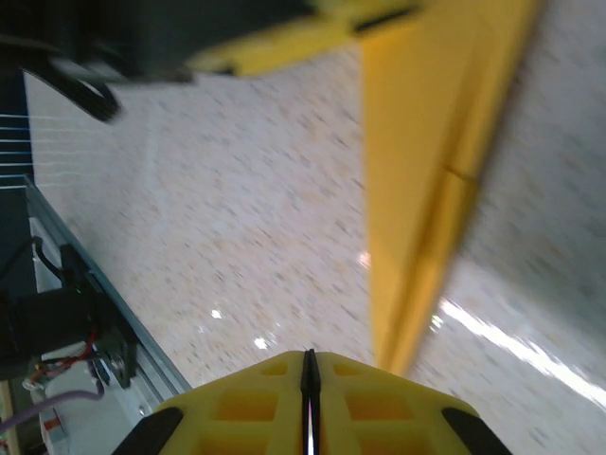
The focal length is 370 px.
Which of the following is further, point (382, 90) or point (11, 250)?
point (11, 250)

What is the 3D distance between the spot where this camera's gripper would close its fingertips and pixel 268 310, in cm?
10.5

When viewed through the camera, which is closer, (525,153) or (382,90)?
(525,153)

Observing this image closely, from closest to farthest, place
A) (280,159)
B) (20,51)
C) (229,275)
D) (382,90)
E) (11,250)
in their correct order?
(20,51) < (382,90) < (280,159) < (229,275) < (11,250)

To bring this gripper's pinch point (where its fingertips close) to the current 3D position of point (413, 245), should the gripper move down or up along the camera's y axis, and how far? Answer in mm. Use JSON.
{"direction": "up", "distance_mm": 29}

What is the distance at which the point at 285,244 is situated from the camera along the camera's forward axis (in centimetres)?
17.9

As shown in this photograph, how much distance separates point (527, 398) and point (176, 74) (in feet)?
0.437

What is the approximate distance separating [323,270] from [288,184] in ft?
0.139

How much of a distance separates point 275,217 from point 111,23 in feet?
0.368

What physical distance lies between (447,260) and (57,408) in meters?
0.853

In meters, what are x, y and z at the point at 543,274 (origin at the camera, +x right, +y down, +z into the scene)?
(0.068, 0.012, 0.104)

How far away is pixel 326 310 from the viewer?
0.167 m

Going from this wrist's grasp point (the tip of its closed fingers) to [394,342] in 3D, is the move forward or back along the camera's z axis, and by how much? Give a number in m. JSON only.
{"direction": "forward", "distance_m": 0.050}

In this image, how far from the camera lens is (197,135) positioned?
217 millimetres

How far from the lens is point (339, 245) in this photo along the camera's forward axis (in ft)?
0.509

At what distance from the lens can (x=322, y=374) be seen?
75 millimetres

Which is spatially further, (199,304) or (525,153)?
(199,304)

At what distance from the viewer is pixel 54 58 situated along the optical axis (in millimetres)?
87

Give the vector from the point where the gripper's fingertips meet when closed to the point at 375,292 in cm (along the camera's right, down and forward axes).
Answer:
(2.7, -1.1, 5.3)

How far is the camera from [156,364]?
0.321 metres

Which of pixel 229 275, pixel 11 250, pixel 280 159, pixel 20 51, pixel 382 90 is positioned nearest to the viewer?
pixel 20 51

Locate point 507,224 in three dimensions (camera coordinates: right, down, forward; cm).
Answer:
(6.0, -0.2, 10.9)

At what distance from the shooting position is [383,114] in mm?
131

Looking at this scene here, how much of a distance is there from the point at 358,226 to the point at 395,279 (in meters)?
0.025

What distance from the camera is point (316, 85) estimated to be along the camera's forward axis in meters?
0.150

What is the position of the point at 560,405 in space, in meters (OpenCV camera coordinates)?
(0.074, 0.050, 0.106)

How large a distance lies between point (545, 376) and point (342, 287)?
7.7 cm
